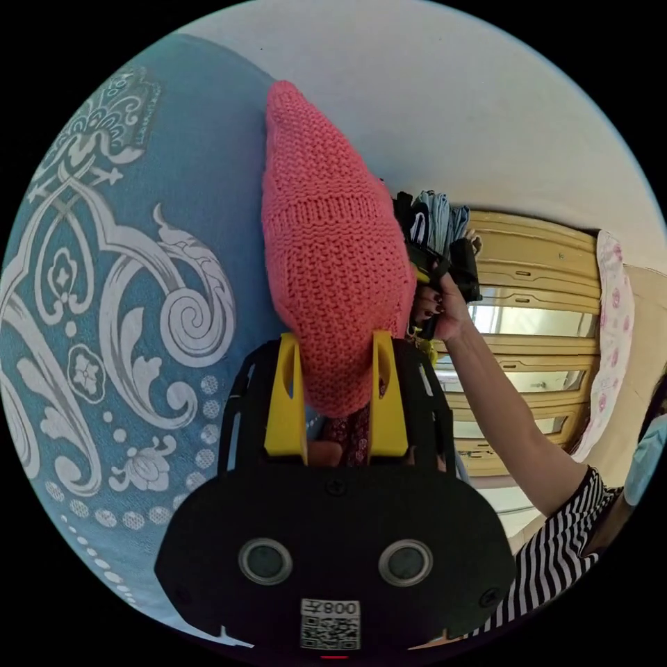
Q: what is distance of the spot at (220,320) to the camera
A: I'd estimate 14.2 cm.
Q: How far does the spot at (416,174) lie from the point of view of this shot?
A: Somewhere near 46.8 cm.
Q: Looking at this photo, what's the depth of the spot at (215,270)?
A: It's 13.2 cm away.
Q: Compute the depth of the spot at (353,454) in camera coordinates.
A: Maybe 24.8 cm.
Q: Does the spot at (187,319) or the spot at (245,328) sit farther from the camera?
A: The spot at (245,328) is the farther one.
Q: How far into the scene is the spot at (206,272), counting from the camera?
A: It's roughly 12.4 cm from the lens.
